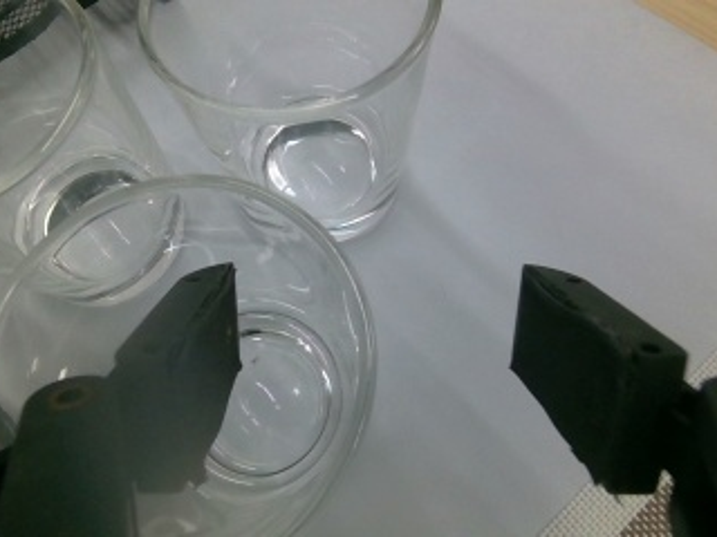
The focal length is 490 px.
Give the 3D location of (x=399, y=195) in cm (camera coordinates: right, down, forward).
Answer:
(1.6, -2.8, 19.0)

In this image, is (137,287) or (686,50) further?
(686,50)

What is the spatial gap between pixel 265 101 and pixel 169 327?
15.6cm

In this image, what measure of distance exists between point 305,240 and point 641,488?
13.2 centimetres

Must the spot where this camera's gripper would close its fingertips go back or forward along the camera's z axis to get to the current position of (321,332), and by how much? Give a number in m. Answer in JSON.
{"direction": "forward", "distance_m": 0.059}

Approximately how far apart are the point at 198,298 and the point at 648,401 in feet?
0.236

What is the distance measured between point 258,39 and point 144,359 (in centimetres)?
19.4

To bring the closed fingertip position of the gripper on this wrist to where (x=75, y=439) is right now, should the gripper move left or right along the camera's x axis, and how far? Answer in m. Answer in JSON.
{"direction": "left", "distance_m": 0.036}

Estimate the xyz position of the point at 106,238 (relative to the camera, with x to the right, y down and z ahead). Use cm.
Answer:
(-9.4, -1.1, 17.7)

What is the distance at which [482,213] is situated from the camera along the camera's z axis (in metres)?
0.187

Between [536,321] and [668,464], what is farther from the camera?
[536,321]

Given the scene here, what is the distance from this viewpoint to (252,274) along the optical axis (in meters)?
0.180

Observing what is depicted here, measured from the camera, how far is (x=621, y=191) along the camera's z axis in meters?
0.189

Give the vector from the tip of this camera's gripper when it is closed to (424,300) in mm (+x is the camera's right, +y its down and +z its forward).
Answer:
(20, 5, 62)

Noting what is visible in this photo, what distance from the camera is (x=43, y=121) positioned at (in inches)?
7.98

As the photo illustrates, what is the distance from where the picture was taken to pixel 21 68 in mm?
193

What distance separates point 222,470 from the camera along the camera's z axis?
15.6 centimetres

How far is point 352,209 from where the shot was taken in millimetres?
179

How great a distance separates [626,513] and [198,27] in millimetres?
255

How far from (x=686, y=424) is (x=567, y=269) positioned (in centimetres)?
11.7

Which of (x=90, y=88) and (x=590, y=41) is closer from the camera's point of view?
(x=90, y=88)

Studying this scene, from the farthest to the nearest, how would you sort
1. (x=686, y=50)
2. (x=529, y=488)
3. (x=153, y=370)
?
(x=686, y=50)
(x=529, y=488)
(x=153, y=370)

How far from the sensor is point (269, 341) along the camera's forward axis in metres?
0.171

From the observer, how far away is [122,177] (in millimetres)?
186

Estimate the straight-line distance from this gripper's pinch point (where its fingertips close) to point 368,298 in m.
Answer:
0.063

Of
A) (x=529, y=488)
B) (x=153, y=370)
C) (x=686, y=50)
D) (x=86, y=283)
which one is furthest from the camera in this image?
(x=686, y=50)

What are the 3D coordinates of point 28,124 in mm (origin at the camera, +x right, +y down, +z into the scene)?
(-143, -63, 202)
